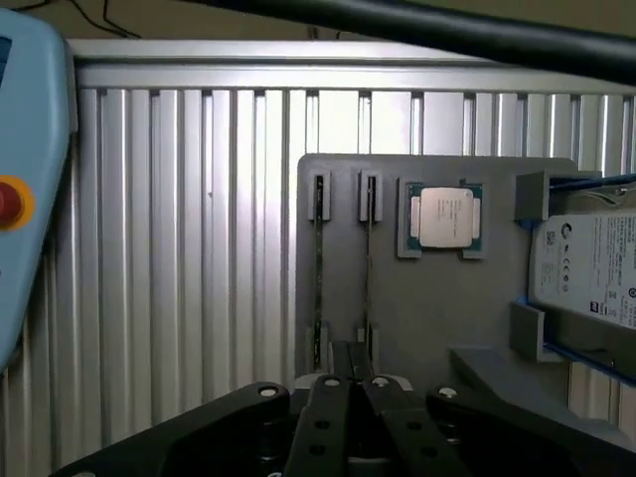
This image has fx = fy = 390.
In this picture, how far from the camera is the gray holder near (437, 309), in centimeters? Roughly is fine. 29
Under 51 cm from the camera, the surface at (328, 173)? yes
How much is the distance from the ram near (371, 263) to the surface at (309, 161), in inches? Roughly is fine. 3
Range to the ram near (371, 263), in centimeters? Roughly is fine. 29
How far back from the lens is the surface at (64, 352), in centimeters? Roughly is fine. 30
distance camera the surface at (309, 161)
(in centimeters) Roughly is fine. 29
